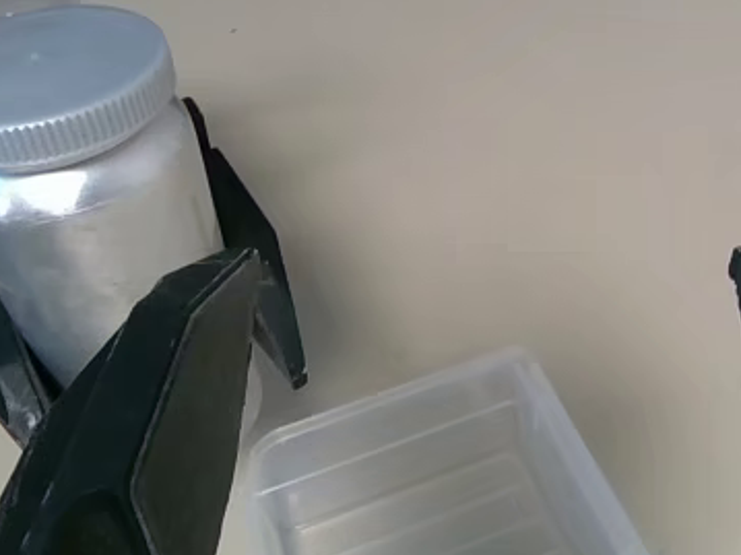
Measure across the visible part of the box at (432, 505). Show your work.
Actual size ≈ 11.7 cm
Opposite edges: (264, 539), (602, 471)
Size in the image = √((602 − 264)² + (539 − 471)²) = 345 px
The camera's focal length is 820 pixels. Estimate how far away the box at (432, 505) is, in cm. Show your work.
Depth = focal length × actual size / size in the image = 820 × 11.7 / 345 = 27.8 cm
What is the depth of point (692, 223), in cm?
36.6
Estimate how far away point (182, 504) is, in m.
0.087
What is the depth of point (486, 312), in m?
0.343
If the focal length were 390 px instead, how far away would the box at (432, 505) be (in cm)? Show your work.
Depth = focal length × actual size / size in the image = 390 × 11.7 / 345 = 13.2 cm
